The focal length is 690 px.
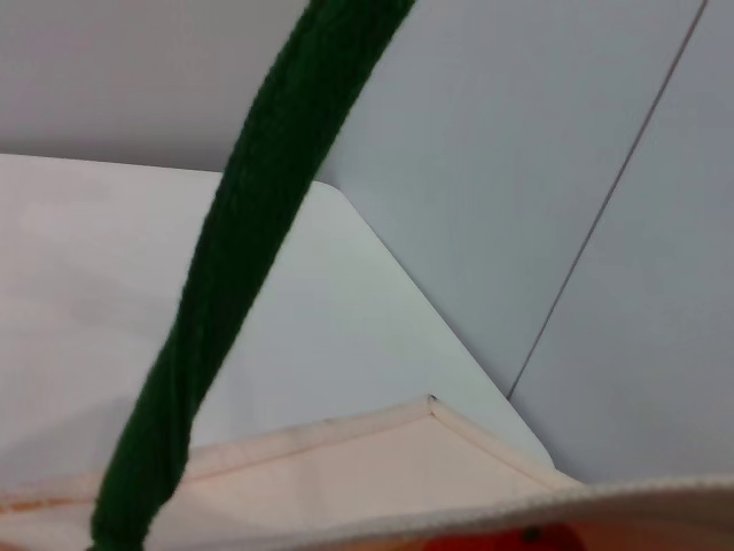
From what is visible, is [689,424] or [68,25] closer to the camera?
[689,424]

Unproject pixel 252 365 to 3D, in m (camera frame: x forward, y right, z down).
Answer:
(0.417, -0.073, 0.053)

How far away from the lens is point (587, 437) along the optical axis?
16.53 inches

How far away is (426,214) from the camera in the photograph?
21.87 inches

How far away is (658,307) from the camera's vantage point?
14.78 inches

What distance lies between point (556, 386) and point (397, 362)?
0.338 ft

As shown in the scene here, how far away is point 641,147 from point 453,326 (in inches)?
7.91

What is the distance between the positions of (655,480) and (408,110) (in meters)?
0.34

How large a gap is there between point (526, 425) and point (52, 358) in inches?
11.29

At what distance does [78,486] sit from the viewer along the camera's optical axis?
1.000 ft

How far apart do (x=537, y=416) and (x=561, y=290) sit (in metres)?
0.09

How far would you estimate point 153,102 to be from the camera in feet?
2.01

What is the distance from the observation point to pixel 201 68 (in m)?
0.62

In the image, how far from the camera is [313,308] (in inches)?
19.25

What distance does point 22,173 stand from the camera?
0.54 metres

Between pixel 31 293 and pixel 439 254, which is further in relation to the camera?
pixel 439 254

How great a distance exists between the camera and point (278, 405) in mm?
393

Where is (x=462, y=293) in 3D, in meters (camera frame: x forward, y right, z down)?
(0.518, 0.066, 0.012)

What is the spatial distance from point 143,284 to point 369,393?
0.544 ft

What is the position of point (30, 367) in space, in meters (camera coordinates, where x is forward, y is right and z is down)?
(0.367, -0.180, 0.048)

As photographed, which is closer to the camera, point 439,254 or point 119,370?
point 119,370
